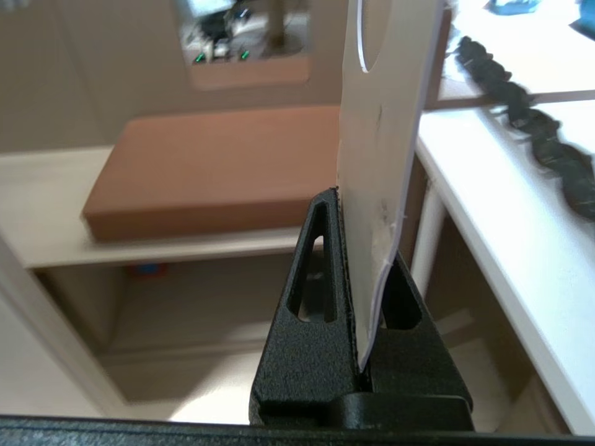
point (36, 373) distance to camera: 714 millimetres
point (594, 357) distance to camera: 330 millimetres
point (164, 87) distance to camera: 1091 millimetres
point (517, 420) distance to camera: 814 millimetres
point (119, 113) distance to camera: 1130 millimetres
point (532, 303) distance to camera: 375 millimetres
